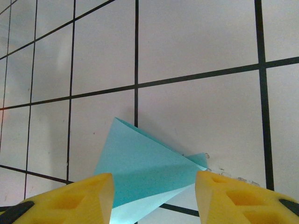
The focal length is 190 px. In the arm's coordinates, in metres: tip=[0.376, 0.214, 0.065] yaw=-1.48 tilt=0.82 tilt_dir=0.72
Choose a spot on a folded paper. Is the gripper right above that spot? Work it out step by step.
Folded paper: pixel (145, 172)
Where the gripper would land: (189, 170)
Offset right in the picture ≈ -0.039 m
Offset up in the picture ≈ -0.005 m
Picture right, in the arm's axes = (cos(yaw), sin(yaw)) = (cos(-1.48), sin(-1.48)) = (0.091, -0.996)
Picture up, in the arm's axes = (-sin(yaw), cos(yaw)) = (0.996, 0.091)
Move = offset right × picture right + offset up × picture up = -0.039 × (0.091, -0.996) + (-0.005) × (0.996, 0.091) = (-0.009, 0.038) m
Goal = tip + move = (0.376, 0.214) + (-0.009, 0.038) = (0.367, 0.252) m
Distance to move = √((-0.009)² + 0.038²) = 0.039 m
Lined up (within 0.02 m)? 0.039 ≥ 0.02, so no
